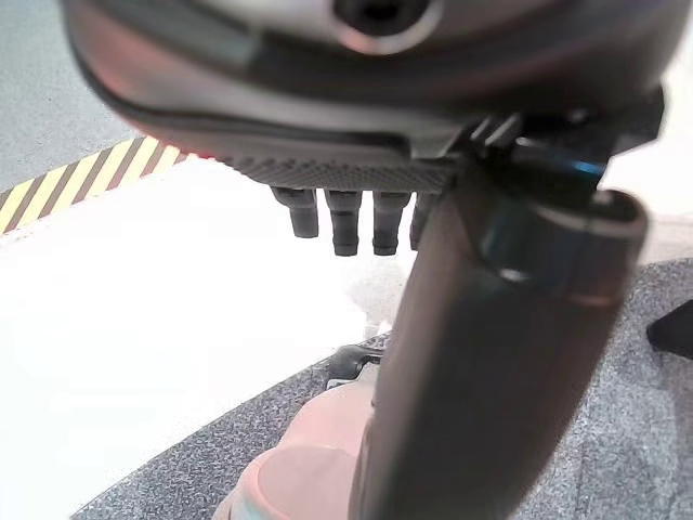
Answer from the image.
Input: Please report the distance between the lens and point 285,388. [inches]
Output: 20.3 inches
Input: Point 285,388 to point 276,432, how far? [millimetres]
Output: 66 millimetres
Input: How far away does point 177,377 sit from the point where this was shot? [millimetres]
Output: 522 millimetres
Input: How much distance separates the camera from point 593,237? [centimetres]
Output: 5.1 centimetres
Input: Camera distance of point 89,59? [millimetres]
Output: 69 millimetres
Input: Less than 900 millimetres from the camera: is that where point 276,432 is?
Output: yes
